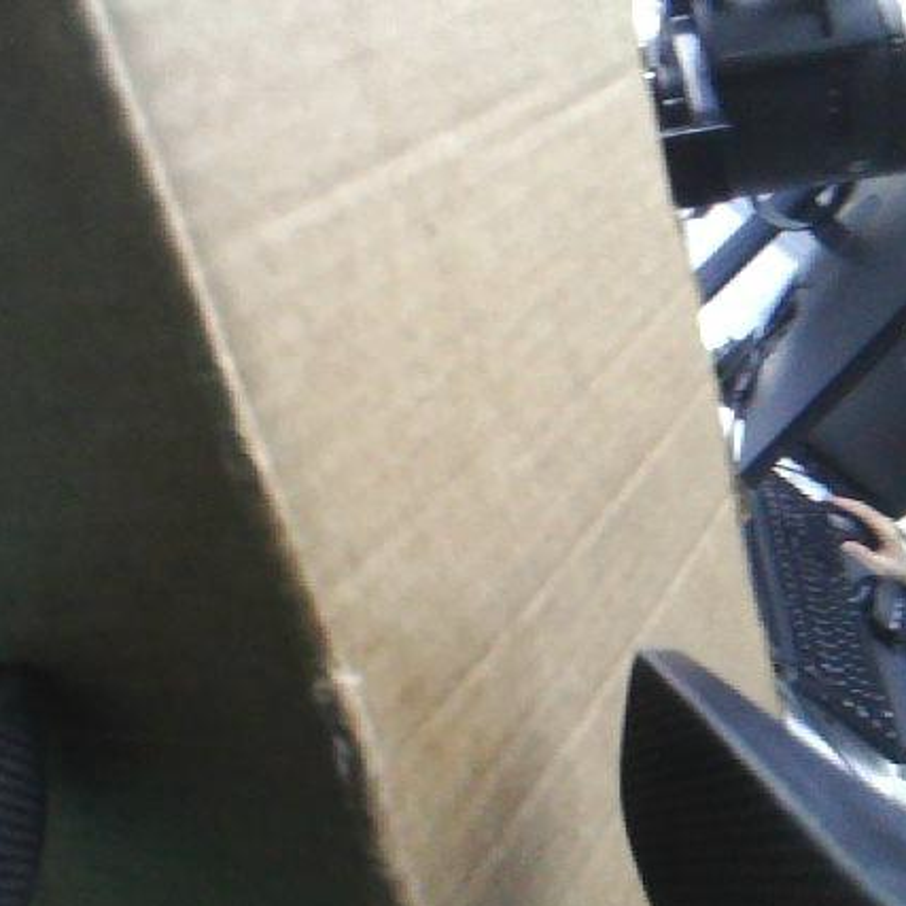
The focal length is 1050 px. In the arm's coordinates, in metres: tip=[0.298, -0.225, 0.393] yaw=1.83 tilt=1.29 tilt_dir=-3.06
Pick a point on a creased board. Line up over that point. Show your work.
Creased board: at (461, 423)
Spot straight below the gripper: (338, 732)
Offset right in the image ≈ 0.000 m
Offset up in the image ≈ 0.023 m
Image right, in the arm's axes = (cos(yaw), sin(yaw)) = (cos(1.83), sin(1.83)) = (-0.256, 0.967)
Image up, in the arm's axes = (-sin(yaw), cos(yaw)) = (-0.967, -0.256)
Move = offset right × image right + offset up × image up = 0.000 × (-0.256, 0.967) + 0.023 × (-0.967, -0.256) = (-0.022, -0.006) m
Target = tip + move = (0.298, -0.225) + (-0.022, -0.006) = (0.276, -0.231) m
Distance to move = √((-0.022)² + (-0.006)²) = 0.023 m
Lined up already (within 0.02 m)? 0.023 ≥ 0.02, so no
